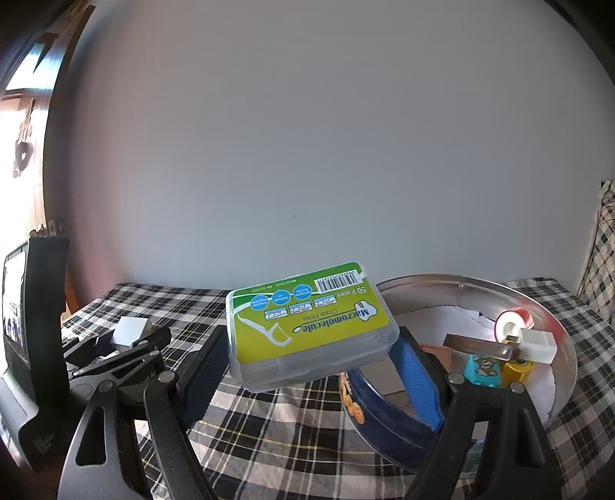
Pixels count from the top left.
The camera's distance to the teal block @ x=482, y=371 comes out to 15.9 cm.
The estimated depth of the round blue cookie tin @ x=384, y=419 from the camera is 12.7 cm.
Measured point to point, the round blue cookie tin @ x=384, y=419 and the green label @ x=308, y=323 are 9.5 cm apart.
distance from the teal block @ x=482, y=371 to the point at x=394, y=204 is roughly 29.1 cm
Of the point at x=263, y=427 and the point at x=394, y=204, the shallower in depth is the point at x=263, y=427.
